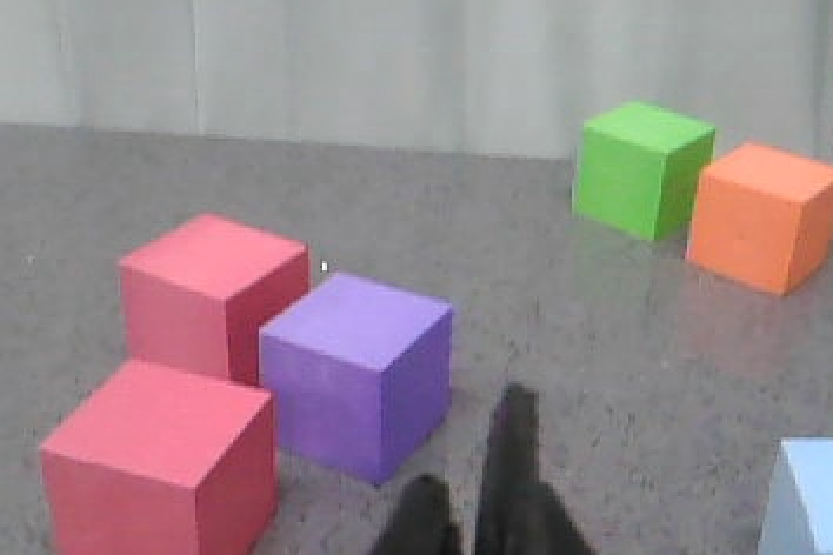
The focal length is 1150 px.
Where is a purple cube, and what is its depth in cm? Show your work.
Position in the image: (356, 353)
Opposite edges: (327, 465), (377, 283)
Apparent size = sqrt((377 - 327)^2 + (465 - 283)^2) = 189 px
Physical size: about 8.1 cm
Distance from the camera = focal length * physical size / apparent size = 1150 * 8.1 / 189 = 49.3 cm
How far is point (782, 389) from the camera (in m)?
0.561
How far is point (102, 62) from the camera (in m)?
0.781
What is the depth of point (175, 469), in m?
0.394
